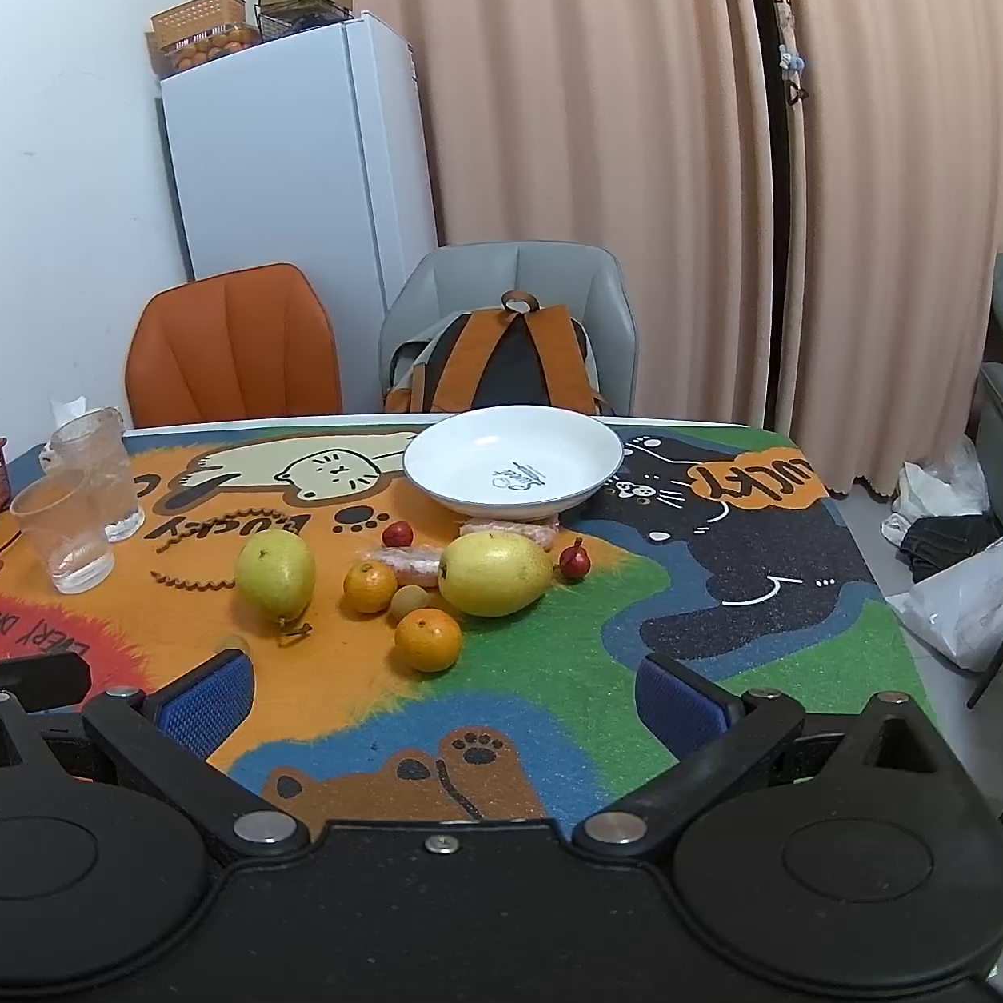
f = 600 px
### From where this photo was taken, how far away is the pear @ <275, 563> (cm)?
roughly 41.8 cm

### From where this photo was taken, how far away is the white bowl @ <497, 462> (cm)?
roughly 60.8 cm

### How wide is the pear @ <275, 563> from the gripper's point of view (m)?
roughly 0.063 m

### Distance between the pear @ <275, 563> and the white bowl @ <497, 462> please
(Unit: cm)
roughly 27.4 cm

